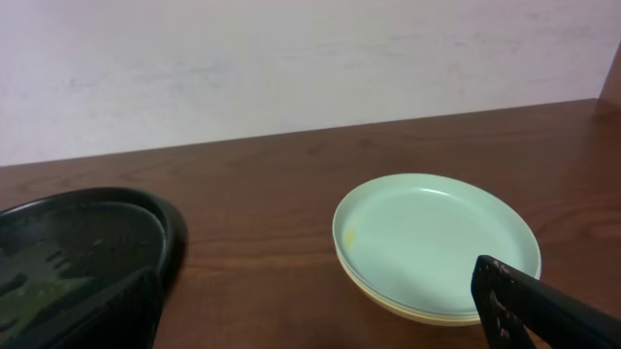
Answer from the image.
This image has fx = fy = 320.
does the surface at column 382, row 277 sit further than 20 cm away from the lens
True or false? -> True
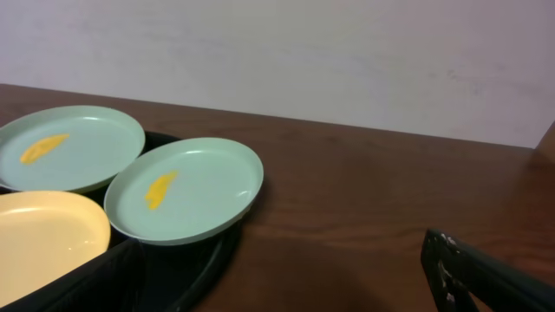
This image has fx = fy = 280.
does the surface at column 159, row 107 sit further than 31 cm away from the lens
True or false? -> True
